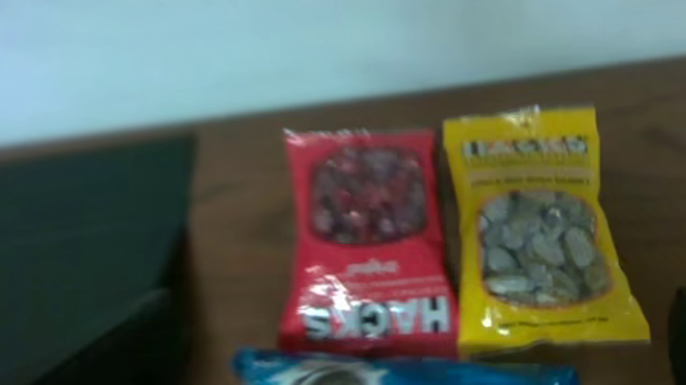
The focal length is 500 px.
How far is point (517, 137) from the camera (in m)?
0.361
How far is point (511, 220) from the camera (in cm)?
31.9
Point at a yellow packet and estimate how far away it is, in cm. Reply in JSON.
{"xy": [542, 284], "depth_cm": 29.9}
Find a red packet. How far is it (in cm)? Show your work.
Pixel: (372, 299)
Edge pixels: (296, 241), (444, 244)
Span in pixels = √((444 − 296)² + (244 − 241)²) = 148 px
Physical span ≈ 9.4 cm
Depth = focal length × physical span / span in pixels = 500 × 9.4 / 148 = 31.8 cm
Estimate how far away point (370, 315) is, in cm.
29.5
